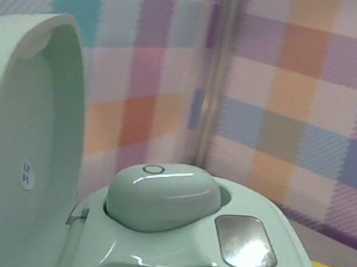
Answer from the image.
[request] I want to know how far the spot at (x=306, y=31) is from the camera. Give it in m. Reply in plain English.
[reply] The distance from the camera to the spot at (x=306, y=31) is 0.851 m.
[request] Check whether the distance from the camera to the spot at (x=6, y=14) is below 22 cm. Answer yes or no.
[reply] No
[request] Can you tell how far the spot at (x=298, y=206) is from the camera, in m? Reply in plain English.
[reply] From the viewpoint of this photo, the spot at (x=298, y=206) is 0.910 m away.
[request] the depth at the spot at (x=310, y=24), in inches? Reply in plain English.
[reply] The spot at (x=310, y=24) sits 33.2 in from the camera.
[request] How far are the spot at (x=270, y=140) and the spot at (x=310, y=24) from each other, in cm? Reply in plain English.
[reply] The spot at (x=310, y=24) lies at a distance from the spot at (x=270, y=140) of about 24.0 cm.
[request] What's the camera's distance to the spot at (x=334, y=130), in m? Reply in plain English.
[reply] The spot at (x=334, y=130) is at a depth of 0.848 m.
